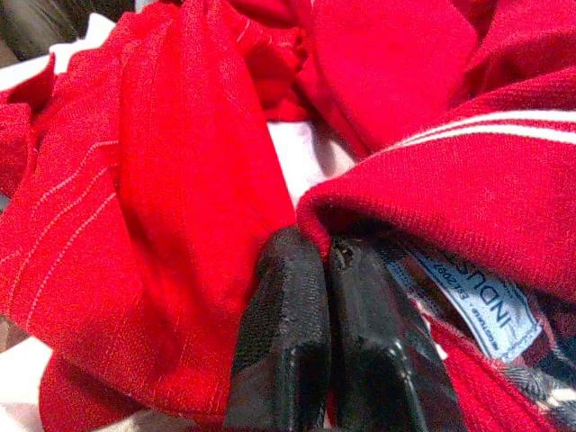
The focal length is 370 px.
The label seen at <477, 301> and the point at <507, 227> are 0.8 in apart.
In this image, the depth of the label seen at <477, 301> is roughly 3.3 in.
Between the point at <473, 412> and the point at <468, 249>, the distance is 1.3 in.
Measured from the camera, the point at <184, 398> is 3.4 in away.
